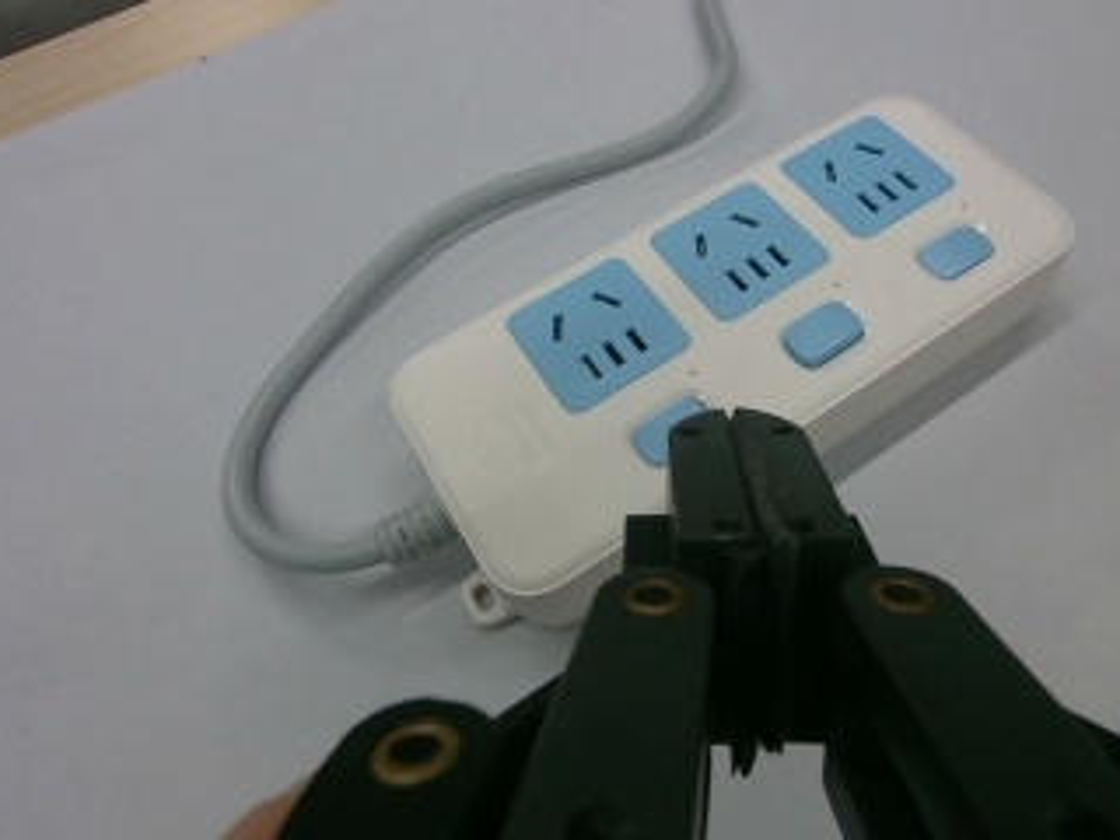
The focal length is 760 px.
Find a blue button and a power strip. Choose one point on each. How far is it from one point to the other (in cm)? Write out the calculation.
Blue button: pixel (824, 330), depth ~ 17.6 cm
Power strip: pixel (789, 302), depth ~ 18.3 cm
Difference in the image plane ~ 1.0 cm
Depth difference = 18.3 - 17.6 = 0.7 cm
Straight-line distance = sqrt(difference in the image plane**2 + depth difference**2) = sqrt(1.0**2 + 0.7**2) = 1.2 cm
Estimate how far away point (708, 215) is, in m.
0.198
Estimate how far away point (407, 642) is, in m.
0.180
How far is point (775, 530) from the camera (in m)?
0.081
